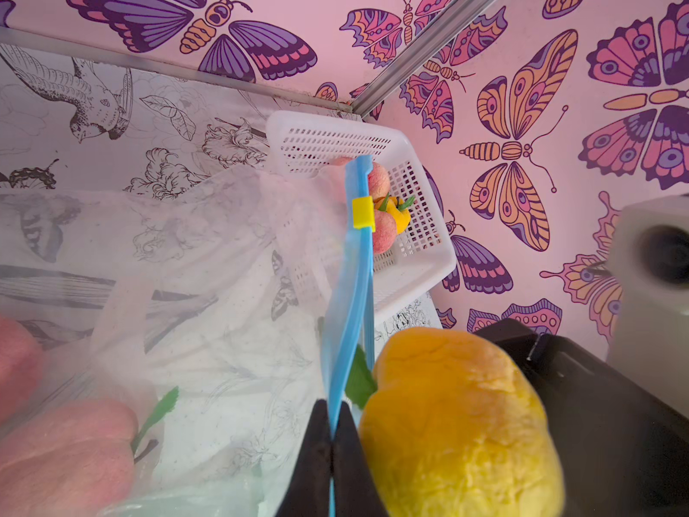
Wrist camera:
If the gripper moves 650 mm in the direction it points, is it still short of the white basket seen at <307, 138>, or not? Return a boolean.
false
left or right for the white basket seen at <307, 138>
left
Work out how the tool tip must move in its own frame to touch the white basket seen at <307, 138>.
left 34 mm, up 39 mm and forward 361 mm
